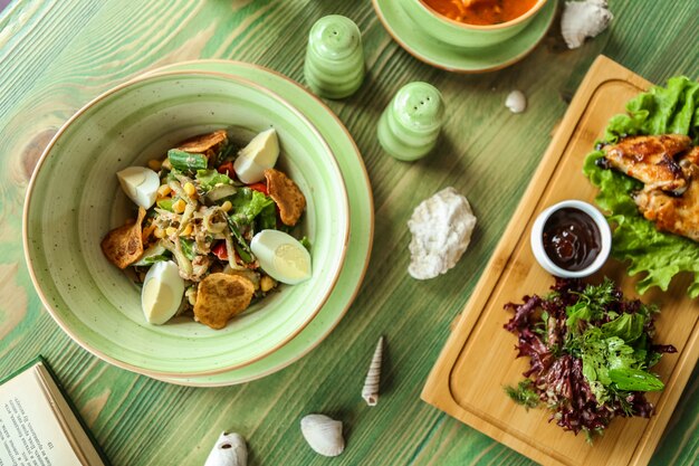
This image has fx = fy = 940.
Operator: the depth at the light green rimmed plate at <355, 221> in centimeters? Leave out the unit.
Robot: 75.0
Operator: How far back from the lens is the small white sauce bowl at <540, 239> in centimeters? Leave out the unit.
Robot: 77.2
Operator: Depth of the grilled chicken piece at <651, 161> from the viewer in centimeters? Leave out the unit.
Robot: 77.9
Operator: In this picture, how far from the camera is the green ceramic bowl at <102, 208> in centimeters? Leave out the unit.
Robot: 72.2
Operator: Tell me the distance between the camera and the green pepper shaker at <334, 57>. Give it in centimeters. Leave out the unit.
Robot: 73.2
Operator: depth from camera for the white shell at <439, 234>
Give it in centimeters. Leave out the unit.
Robot: 78.6
Operator: Pixel <440, 57> — depth in centimeters? Leave out the unit.
Robot: 78.6
